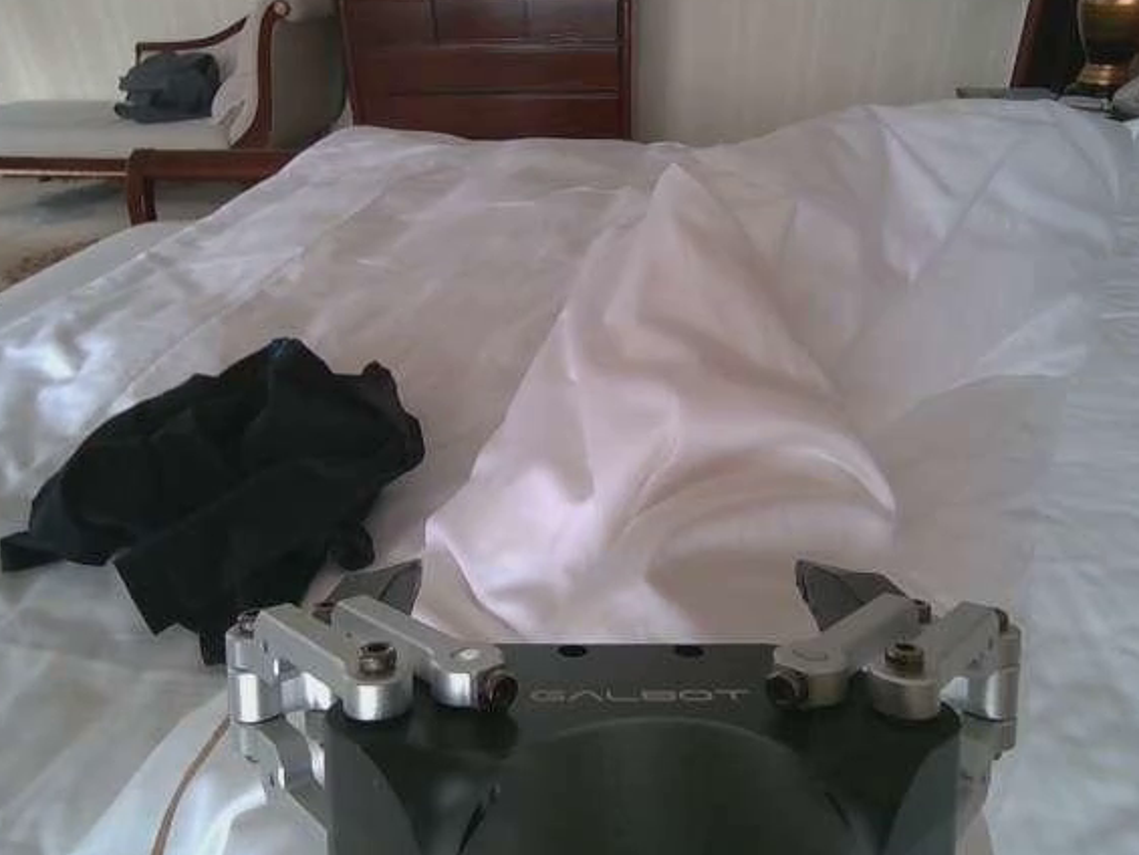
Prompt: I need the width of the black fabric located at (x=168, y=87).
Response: approximately 0.40 m

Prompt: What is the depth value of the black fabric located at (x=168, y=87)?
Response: approximately 3.19 m

